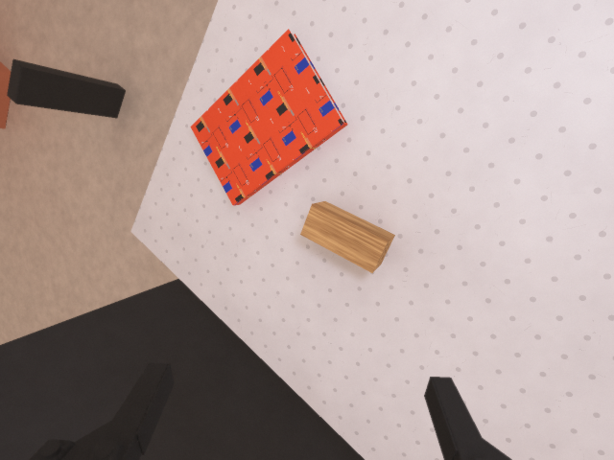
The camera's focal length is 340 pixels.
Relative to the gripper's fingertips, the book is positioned 61 millimeters left, 23 millimeters up and 404 millimeters forward.
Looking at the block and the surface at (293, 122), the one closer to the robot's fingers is the block.
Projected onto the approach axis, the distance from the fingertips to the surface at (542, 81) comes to 300 millimeters.
